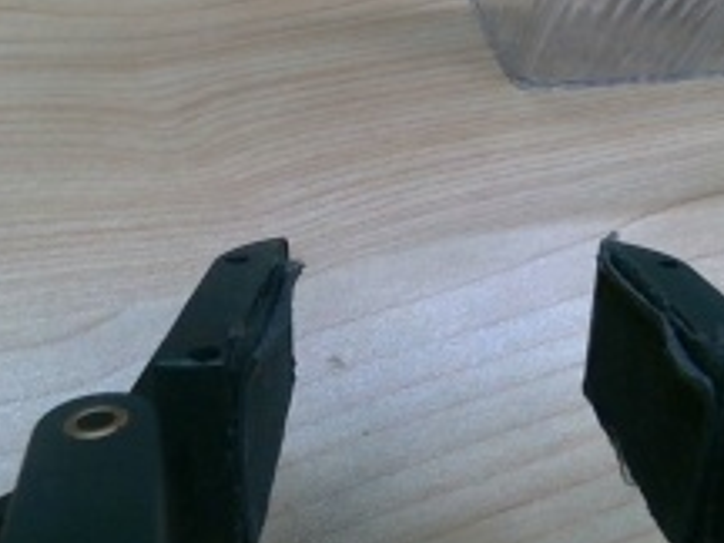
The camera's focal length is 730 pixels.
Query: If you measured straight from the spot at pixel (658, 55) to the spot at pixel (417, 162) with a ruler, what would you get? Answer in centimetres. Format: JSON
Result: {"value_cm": 7}
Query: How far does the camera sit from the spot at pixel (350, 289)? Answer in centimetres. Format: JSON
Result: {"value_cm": 15}
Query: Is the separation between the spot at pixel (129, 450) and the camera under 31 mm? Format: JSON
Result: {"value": false}
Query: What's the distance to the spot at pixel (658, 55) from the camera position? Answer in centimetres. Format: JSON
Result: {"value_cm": 18}
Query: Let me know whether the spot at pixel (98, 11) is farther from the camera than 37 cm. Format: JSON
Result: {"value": false}
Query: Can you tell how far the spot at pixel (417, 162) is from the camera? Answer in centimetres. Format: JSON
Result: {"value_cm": 17}
